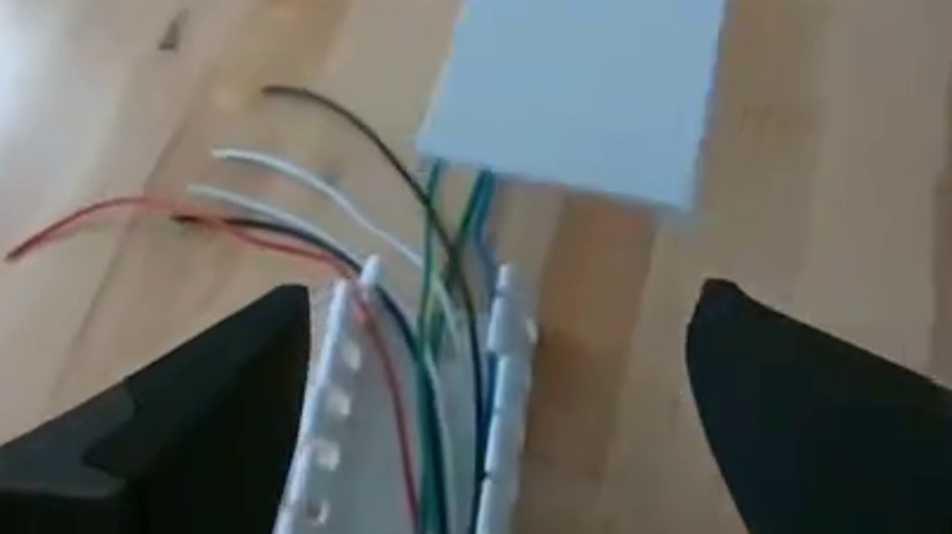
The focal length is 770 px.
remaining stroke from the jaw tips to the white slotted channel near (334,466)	3.3in
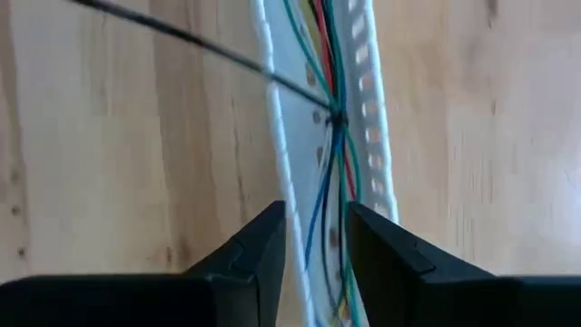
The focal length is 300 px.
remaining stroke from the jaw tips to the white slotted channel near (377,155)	2.8in
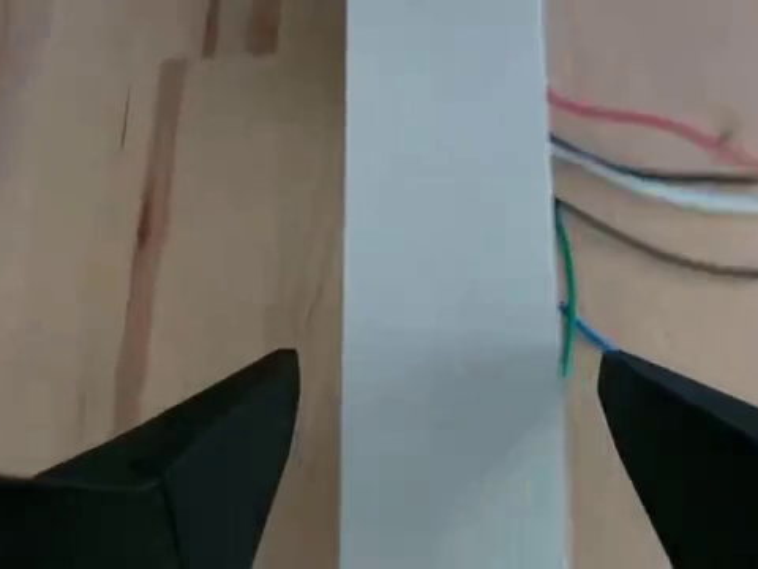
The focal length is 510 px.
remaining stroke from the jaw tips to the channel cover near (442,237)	0.7in
